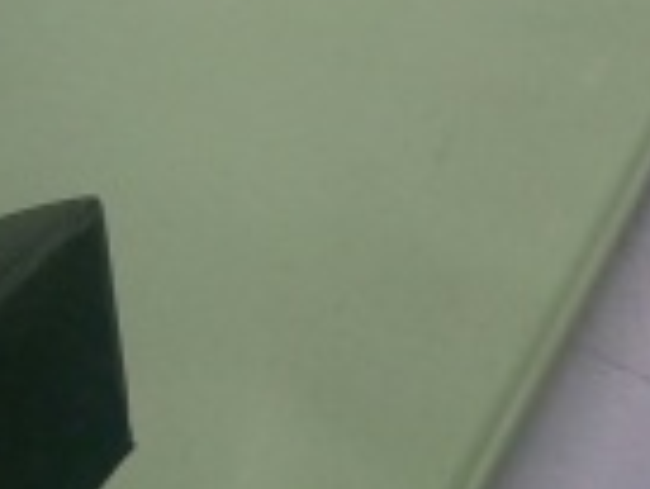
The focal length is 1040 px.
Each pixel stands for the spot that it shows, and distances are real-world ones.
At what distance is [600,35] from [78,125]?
0.402ft

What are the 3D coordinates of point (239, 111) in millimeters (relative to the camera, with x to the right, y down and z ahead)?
(-18, -30, 241)

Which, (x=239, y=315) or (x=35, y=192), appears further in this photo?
(x=35, y=192)

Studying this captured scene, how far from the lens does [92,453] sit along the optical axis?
0.092 meters

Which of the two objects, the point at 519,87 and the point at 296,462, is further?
the point at 519,87

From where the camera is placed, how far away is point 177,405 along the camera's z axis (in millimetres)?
210

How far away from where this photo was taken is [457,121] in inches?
8.70

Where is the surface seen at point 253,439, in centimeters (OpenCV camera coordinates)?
(-1.2, 3.6, 20.1)

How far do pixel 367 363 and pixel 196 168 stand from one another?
64 mm

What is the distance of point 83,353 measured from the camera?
0.294 ft

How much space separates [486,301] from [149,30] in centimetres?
11.6

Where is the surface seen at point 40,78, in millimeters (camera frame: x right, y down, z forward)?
(-67, -41, 266)

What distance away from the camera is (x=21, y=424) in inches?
3.20

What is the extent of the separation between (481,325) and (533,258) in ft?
0.055

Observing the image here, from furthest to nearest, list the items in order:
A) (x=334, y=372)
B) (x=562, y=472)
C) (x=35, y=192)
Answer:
(x=35, y=192) → (x=334, y=372) → (x=562, y=472)

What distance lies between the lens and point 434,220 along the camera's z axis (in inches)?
8.31

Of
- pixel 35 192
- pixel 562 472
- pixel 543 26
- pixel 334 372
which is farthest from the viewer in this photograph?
pixel 35 192

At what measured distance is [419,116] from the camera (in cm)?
22.4

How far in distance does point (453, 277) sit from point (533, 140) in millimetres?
35

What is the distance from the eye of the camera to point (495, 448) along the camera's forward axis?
0.178 m

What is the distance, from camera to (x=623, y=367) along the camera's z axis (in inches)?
7.34

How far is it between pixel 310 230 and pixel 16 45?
0.335ft

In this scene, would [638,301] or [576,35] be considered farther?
[576,35]
